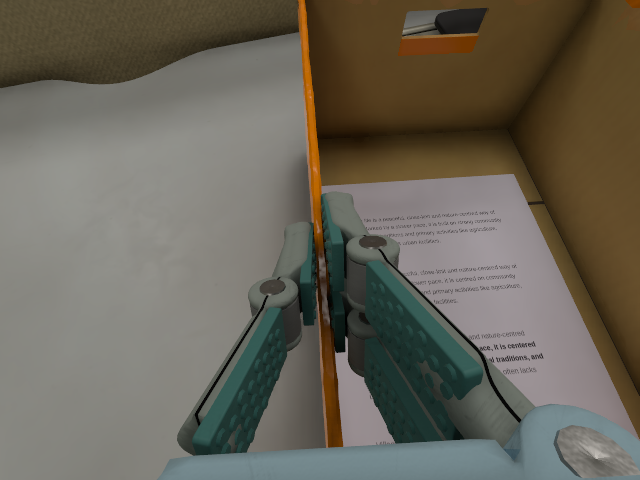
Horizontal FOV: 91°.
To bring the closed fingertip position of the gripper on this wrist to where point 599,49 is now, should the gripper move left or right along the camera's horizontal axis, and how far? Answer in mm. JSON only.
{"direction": "right", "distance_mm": 223}

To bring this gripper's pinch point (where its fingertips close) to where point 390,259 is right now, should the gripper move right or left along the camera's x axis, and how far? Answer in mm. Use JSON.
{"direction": "right", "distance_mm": 18}

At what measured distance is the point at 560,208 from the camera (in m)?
0.302

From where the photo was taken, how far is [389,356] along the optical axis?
0.087 meters

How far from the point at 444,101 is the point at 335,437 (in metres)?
0.339

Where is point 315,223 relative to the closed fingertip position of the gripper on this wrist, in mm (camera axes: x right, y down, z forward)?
(-2, -14, 0)

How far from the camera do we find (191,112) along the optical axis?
16.74 inches

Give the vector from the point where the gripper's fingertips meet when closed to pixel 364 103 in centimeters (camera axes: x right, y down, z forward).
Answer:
(4.6, -14.9, 19.8)

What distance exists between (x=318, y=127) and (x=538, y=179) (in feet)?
0.781

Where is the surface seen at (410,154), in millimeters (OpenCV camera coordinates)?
(101, -96, 354)

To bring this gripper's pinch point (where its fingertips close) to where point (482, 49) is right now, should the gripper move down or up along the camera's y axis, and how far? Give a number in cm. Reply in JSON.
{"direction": "up", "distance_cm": 17.9}

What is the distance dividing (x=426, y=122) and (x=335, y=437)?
1.129 ft

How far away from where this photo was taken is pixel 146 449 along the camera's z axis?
0.243 metres

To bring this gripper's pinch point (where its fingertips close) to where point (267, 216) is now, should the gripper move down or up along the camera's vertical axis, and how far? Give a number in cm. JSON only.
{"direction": "up", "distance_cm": 3.2}

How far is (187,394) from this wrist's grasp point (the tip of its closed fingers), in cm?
20.8

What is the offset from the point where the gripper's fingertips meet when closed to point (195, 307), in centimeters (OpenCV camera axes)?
(-11.7, 5.6, 16.6)

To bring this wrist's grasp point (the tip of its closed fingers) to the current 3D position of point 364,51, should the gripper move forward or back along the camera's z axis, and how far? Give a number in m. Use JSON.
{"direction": "forward", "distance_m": 0.151}

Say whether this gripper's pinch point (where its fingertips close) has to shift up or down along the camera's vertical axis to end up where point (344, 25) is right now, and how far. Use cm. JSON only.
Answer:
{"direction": "up", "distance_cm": 18.4}

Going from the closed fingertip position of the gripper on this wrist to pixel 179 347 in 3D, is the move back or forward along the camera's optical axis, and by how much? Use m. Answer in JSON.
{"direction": "forward", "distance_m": 0.149}

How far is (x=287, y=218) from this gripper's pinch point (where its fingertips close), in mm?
214
